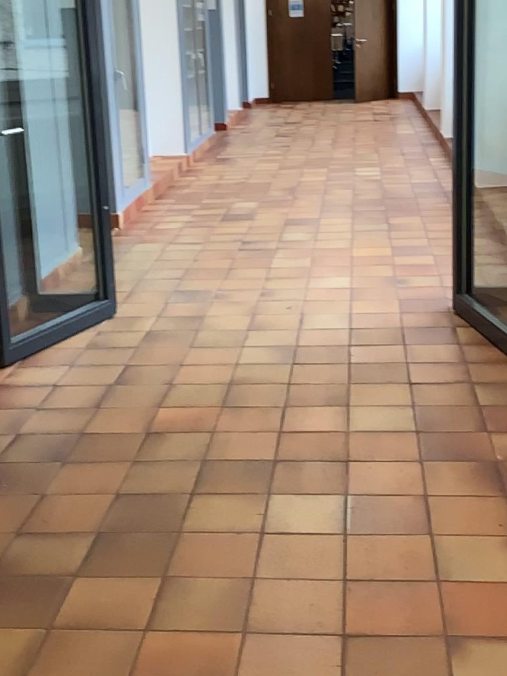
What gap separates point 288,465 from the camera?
363cm

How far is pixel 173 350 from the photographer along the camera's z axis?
15.8 feet

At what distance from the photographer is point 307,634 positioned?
8.80ft

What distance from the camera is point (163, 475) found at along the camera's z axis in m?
3.58

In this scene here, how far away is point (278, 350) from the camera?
4740 millimetres

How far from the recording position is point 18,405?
425 centimetres

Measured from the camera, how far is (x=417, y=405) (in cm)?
407

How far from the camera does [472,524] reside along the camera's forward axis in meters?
3.17
